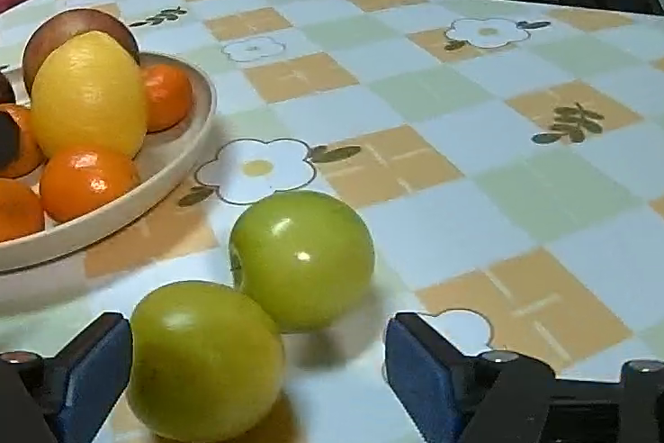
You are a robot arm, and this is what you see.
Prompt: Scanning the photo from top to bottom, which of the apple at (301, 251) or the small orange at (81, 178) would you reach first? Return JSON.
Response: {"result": "the small orange"}

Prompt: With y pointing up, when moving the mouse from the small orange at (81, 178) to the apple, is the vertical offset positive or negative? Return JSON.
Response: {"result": "negative"}

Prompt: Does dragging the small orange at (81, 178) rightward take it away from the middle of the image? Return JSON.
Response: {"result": "no"}

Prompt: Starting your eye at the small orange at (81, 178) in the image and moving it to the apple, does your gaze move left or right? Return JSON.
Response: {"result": "right"}

